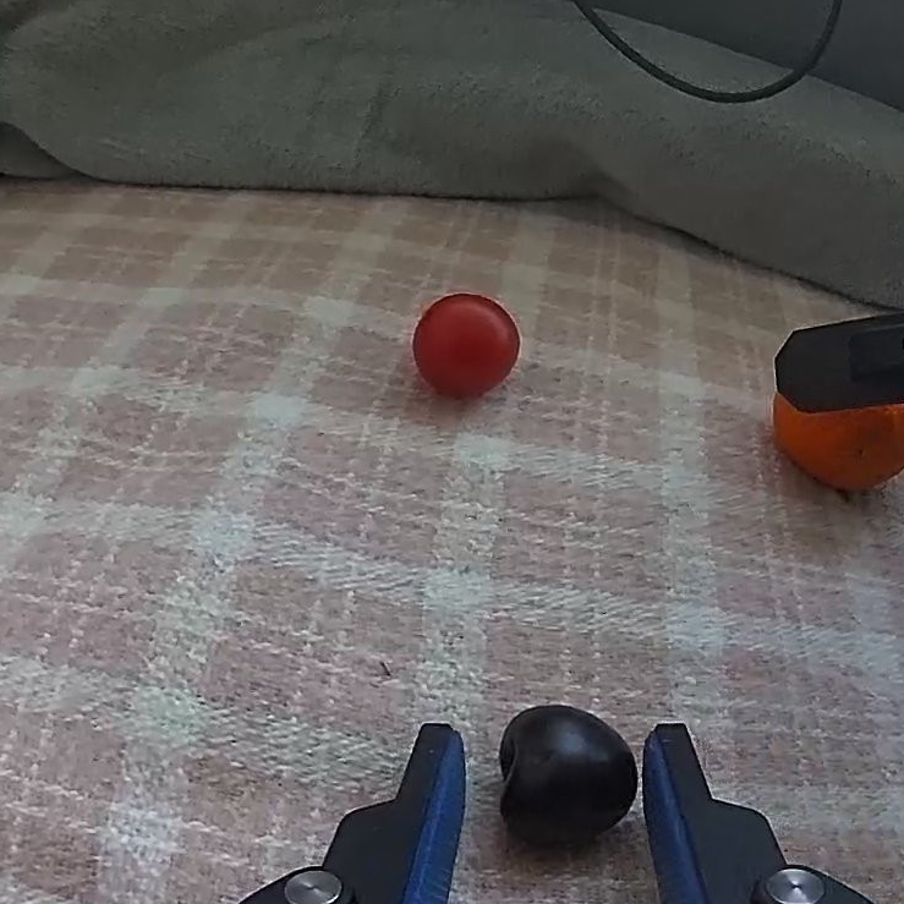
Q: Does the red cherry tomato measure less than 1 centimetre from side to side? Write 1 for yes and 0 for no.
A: 0
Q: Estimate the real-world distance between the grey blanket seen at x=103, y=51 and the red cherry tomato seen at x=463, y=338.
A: 17.8 centimetres
